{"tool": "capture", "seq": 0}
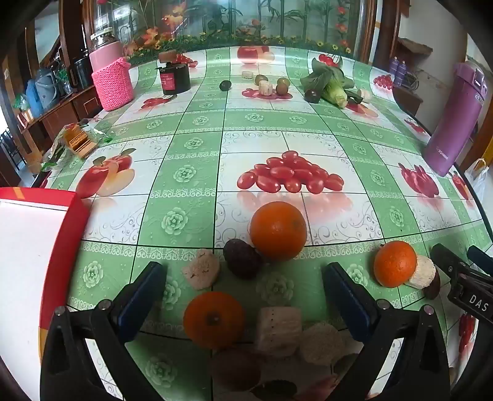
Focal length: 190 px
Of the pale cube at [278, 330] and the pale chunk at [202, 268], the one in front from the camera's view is the pale cube.
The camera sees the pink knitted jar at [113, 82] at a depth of 23 cm.
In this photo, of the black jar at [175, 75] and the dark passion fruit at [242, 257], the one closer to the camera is the dark passion fruit.
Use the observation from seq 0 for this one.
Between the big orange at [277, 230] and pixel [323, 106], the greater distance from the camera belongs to pixel [323, 106].
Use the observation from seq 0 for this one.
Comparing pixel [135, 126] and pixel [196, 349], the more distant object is pixel [135, 126].
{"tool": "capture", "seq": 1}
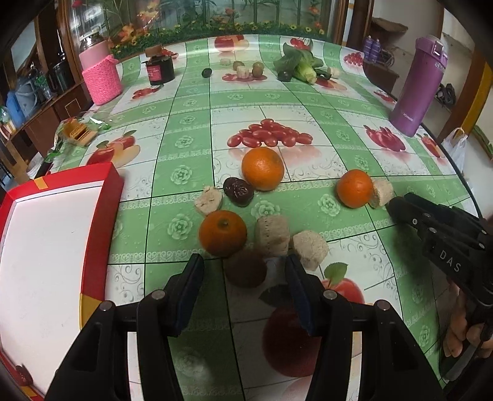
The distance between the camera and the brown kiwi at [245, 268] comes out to 11 cm.
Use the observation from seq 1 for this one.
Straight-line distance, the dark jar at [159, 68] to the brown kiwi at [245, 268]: 39 cm.
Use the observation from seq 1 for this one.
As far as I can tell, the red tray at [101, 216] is 12 cm from the camera.
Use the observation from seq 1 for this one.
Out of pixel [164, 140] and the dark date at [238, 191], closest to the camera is the dark date at [238, 191].
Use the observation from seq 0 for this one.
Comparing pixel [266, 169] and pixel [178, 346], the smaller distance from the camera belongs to pixel [178, 346].
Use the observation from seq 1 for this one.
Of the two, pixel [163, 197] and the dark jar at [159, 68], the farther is the dark jar at [159, 68].
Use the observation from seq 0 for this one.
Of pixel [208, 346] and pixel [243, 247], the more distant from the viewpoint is pixel [243, 247].
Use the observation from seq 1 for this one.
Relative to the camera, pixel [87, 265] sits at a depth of 9 cm.
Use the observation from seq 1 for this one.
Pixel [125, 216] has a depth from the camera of 14 cm.
